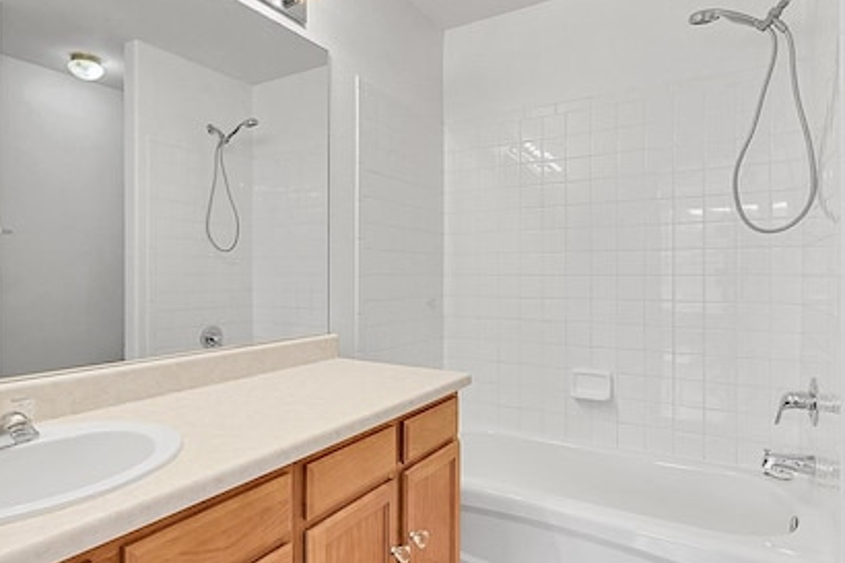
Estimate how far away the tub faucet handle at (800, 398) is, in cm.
168.5
